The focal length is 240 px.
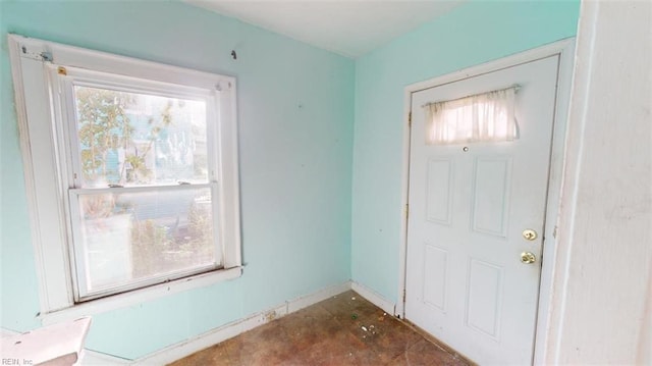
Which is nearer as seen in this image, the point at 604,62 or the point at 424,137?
the point at 604,62

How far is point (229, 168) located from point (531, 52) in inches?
80.6

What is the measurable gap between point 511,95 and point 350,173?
1.48 m

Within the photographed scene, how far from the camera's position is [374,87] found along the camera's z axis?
7.60 feet

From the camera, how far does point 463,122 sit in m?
1.69

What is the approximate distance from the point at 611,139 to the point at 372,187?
2.07 m

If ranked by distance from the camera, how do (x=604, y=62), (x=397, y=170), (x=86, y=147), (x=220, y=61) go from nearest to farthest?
1. (x=604, y=62)
2. (x=86, y=147)
3. (x=220, y=61)
4. (x=397, y=170)

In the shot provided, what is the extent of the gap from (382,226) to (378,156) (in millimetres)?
669

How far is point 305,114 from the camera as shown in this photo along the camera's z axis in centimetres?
222

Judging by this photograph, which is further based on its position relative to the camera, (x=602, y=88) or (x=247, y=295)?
(x=247, y=295)

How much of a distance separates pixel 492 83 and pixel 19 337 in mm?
2575

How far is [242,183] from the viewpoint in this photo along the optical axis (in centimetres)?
195

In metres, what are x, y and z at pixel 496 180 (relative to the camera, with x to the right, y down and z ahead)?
(1.08, -0.01, 1.55)

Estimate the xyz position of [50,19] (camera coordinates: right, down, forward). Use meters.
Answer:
(-1.45, -0.86, 1.29)

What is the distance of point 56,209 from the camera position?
4.47 feet

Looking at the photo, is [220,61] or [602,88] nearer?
[602,88]

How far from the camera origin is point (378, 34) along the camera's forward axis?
6.59ft

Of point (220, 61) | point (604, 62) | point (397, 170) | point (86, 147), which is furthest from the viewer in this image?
point (397, 170)

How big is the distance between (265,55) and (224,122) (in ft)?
2.16

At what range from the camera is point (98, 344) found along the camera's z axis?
1.49 m

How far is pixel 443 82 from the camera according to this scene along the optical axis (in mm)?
1788

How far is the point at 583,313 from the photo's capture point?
1.24 feet

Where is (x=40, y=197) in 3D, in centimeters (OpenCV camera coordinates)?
(-154, 8, 132)
